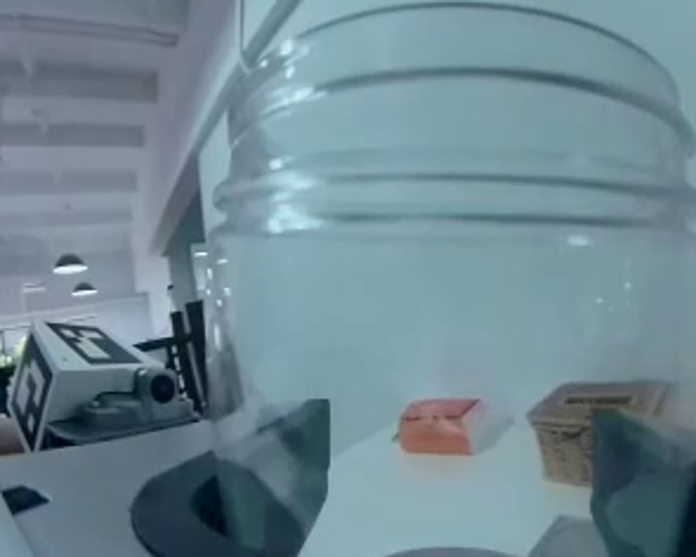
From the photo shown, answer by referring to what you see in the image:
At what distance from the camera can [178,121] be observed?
2549mm

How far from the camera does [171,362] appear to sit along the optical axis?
11.256 feet

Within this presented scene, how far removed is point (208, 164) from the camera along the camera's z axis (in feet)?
6.721

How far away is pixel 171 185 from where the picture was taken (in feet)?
9.431

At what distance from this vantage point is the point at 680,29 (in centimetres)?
26.2

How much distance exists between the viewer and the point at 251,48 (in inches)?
51.82

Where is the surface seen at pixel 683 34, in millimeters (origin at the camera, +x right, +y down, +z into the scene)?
(423, -321, 261)

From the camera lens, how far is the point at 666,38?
0.282 m

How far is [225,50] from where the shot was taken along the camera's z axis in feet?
5.135

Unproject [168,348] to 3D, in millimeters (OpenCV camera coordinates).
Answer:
(-1653, 650, 3347)

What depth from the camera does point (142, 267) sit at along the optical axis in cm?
535.0
